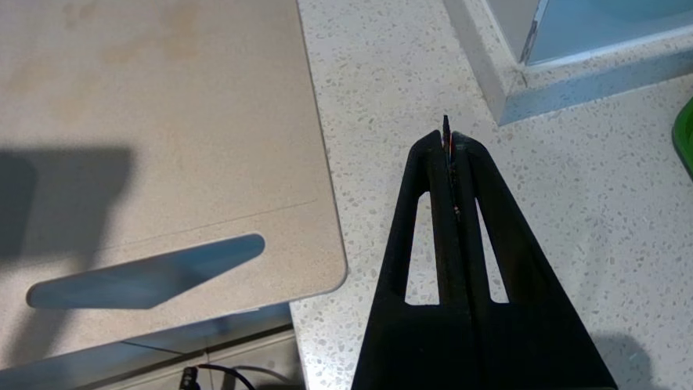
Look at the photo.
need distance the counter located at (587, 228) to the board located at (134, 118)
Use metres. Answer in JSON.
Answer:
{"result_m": 0.324}
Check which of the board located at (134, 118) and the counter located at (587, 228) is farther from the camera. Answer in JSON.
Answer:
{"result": "board"}
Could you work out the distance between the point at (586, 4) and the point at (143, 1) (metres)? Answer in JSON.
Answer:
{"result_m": 0.340}
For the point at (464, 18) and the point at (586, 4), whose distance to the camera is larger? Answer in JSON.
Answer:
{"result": "point at (464, 18)"}
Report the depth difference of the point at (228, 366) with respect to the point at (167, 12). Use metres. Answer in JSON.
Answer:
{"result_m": 0.672}
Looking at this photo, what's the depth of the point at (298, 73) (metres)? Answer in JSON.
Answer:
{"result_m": 0.380}
